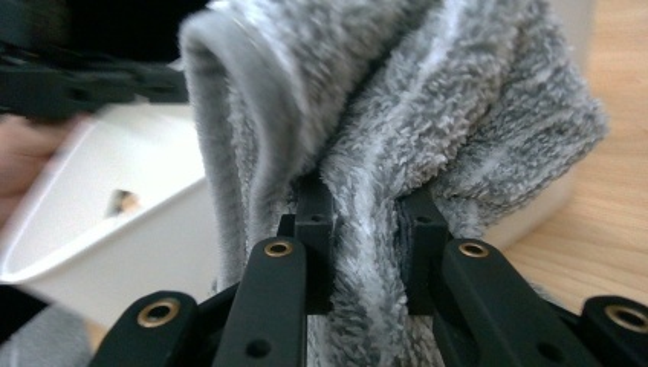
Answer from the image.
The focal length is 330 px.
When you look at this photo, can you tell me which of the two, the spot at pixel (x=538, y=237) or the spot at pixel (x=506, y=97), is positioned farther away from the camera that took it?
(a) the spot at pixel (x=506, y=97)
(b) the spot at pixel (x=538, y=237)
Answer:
b
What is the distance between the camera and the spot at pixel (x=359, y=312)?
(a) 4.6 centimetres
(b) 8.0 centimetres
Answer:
b
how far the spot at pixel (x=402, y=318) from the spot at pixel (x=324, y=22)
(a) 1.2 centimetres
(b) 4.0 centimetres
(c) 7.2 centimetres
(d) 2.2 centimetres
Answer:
c
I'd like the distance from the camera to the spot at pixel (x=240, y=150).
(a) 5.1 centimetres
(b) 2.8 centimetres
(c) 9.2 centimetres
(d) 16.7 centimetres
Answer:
c
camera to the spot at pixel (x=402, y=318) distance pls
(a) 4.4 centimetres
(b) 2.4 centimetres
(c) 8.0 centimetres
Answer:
c
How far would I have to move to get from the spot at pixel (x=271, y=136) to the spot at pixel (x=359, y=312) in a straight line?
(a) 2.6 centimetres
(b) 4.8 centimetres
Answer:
b
